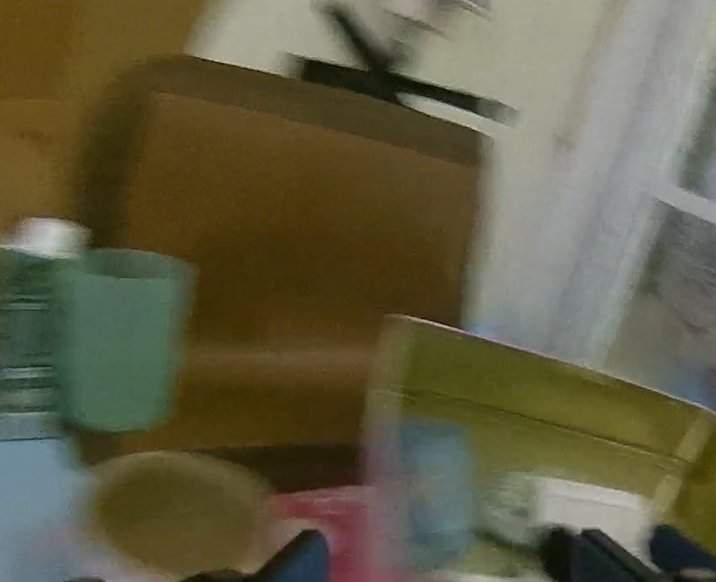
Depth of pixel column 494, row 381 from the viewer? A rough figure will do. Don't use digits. four hundred ninety-five millimetres
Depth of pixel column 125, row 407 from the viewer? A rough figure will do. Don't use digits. three hundred ninety-one millimetres
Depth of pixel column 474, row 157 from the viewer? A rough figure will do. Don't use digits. five hundred forty-one millimetres
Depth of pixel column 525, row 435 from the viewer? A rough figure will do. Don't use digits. four hundred ninety-eight millimetres
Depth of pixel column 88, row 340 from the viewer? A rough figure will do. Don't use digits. three hundred seventy-six millimetres
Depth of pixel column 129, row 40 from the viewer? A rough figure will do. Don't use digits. three hundred eighty-one millimetres
